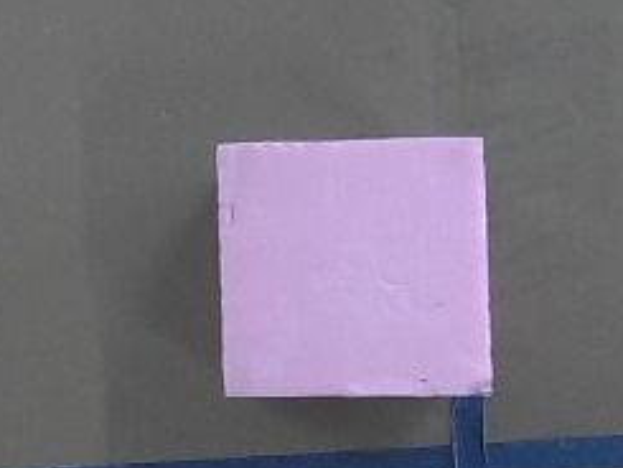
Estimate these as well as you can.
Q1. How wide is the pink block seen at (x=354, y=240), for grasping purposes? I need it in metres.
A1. 0.061 m.

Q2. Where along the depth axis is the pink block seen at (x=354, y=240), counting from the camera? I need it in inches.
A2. 10.7 in.

